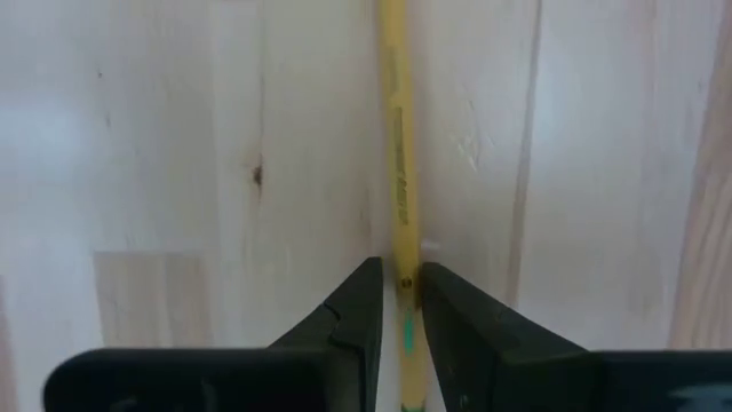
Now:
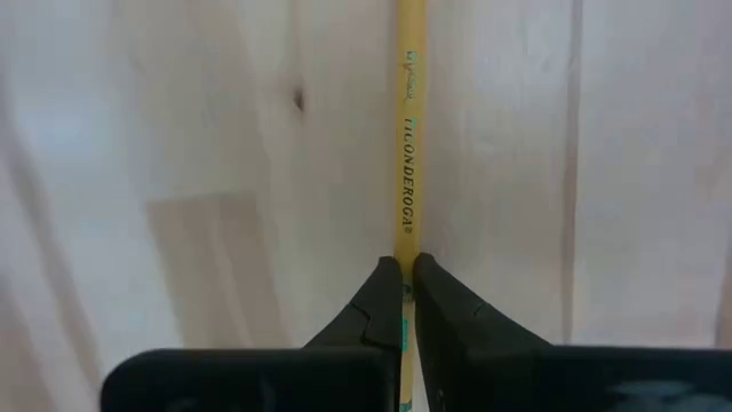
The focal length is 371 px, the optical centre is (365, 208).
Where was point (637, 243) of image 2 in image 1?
hidden
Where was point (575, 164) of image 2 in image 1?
[516, 275]
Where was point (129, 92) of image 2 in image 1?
[97, 142]
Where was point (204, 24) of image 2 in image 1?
[178, 93]
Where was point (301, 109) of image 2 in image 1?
[259, 183]
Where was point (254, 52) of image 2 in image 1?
[221, 125]
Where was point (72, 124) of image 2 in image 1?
[35, 163]
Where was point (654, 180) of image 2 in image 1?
[590, 301]
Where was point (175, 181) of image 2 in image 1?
[126, 233]
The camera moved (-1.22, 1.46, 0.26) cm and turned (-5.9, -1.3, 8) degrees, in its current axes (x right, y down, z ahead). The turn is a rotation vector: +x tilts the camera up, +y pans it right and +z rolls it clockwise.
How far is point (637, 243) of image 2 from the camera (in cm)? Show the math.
Match in image 1: hidden, so can't triangulate
Depth ≈ 11.0 cm
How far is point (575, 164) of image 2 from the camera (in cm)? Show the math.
Match in image 1: (516, 275)
Lens distortion: small
Without the rotation = (516, 275) rotated by (5.9, 1.3, -8) degrees = (530, 215)
Parallax in y = 215 − 164 = 51 px
Pixels from centre = 215 − 208 = 7 px
Depth = (focal length × move down − pixels from centre × move ahead) / parallax = (371 × 1.46 − 7 × 0.26) / 51 = (541.66 − 1.82) / 51 = 539.84 / 51 = 10.6 cm
